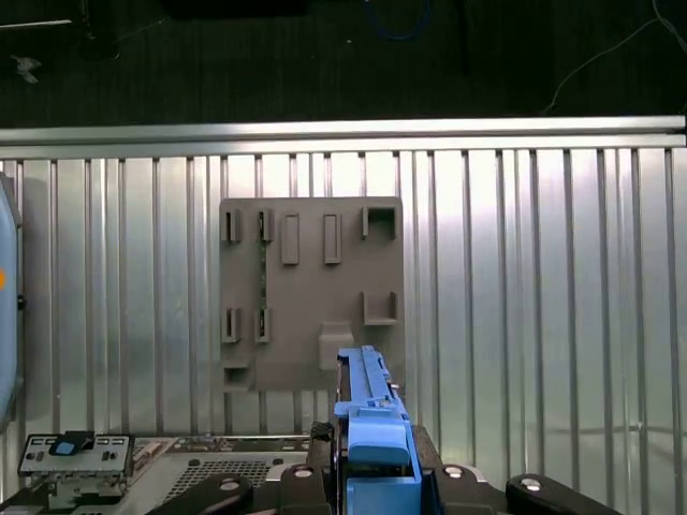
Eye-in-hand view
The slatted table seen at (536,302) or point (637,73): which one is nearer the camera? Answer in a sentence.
Measured from the camera, the closer of the slatted table seen at (536,302) and point (637,73) is the slatted table seen at (536,302).
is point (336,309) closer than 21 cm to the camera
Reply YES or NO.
NO.
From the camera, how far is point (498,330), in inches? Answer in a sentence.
In camera coordinates, point (498,330) has a depth of 19.2 in.
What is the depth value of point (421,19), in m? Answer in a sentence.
From where the picture was taken, point (421,19) is about 1.298 m away.
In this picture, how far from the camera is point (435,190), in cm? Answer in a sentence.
Along the camera's viewing axis, point (435,190) is 48.9 cm out.
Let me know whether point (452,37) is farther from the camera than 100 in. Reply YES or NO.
NO.
